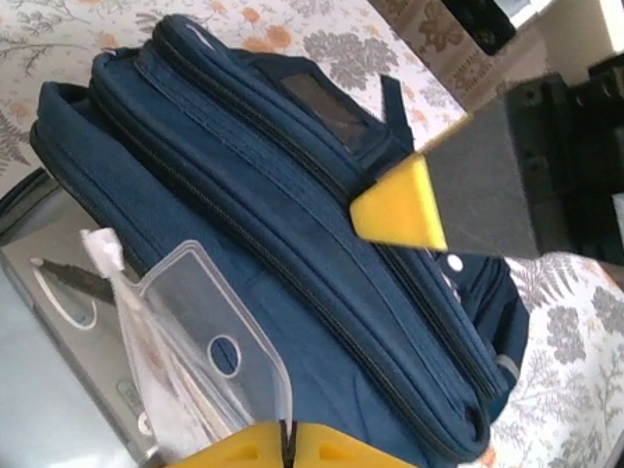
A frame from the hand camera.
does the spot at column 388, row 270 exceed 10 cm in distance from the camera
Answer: Yes
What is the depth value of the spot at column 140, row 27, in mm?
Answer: 523 mm
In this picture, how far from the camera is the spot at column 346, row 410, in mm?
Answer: 191 mm
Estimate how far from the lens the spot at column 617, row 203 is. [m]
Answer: 0.17 m
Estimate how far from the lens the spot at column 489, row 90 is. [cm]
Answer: 71 cm
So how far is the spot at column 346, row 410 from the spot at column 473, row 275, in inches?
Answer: 11 in
